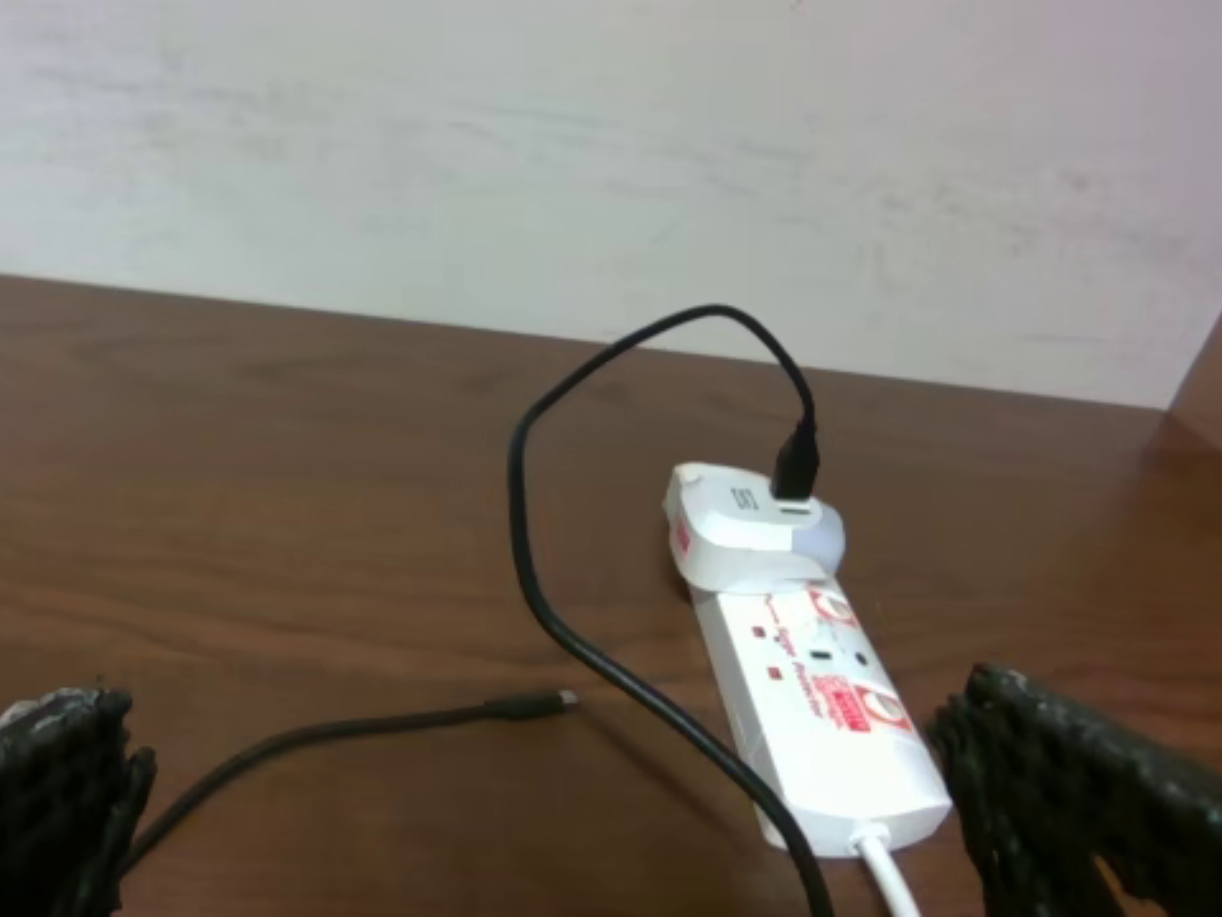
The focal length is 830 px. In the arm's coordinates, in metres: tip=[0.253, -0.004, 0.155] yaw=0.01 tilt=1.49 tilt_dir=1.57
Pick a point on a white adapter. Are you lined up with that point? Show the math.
White adapter: pixel (826, 737)
Where the gripper would land if lowered vertically: below the image
Offset right in the image ≈ 0.123 m
Offset up in the image ≈ 0.138 m
Image right, in the arm's axes = (cos(yaw), sin(yaw)) = (cos(0.01), sin(0.01)) = (1.000, 0.010)
Image up, in the arm's axes = (-sin(yaw), cos(yaw)) = (-0.010, 1.000)
Move = offset right · image right + offset up · image up = 0.123 · (1.000, 0.010) + 0.138 · (-0.010, 1.000) = (0.122, 0.139) m
Goal = tip + move = (0.253, -0.004) + (0.122, 0.139) = (0.375, 0.135) m
Distance to move = √(0.122² + 0.139²) = 0.185 m
Lined up (within 0.02 m)? 0.185 ≥ 0.02, so no
